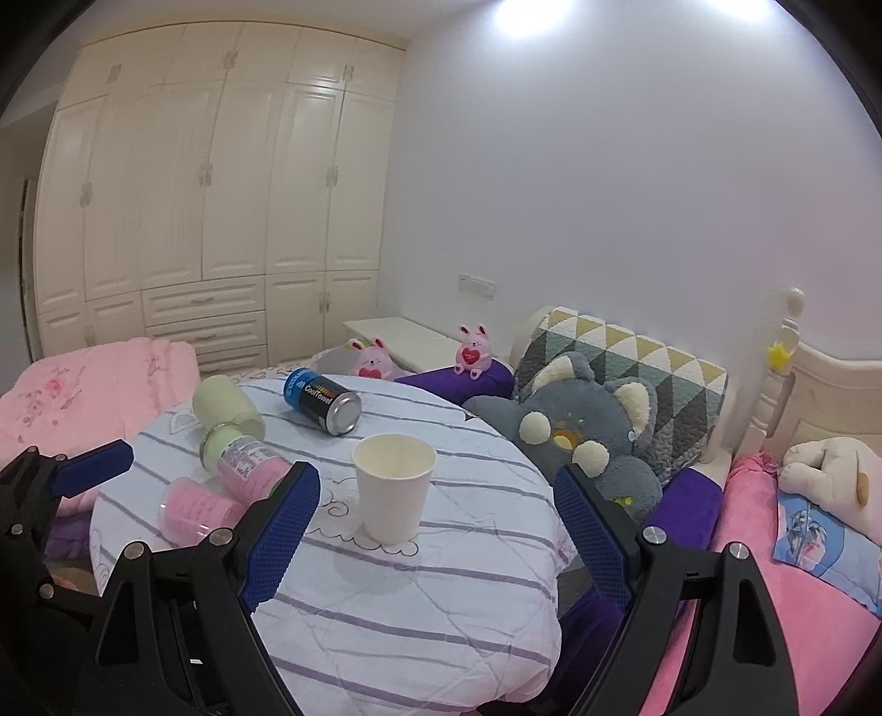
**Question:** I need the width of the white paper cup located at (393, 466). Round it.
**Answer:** 6 cm.

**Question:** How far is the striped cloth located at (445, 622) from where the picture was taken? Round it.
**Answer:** 21 cm.

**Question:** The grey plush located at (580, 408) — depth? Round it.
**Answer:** 83 cm.

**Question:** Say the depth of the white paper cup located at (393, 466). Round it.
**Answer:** 32 cm.

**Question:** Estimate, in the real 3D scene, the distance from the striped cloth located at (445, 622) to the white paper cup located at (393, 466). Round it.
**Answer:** 16 cm.

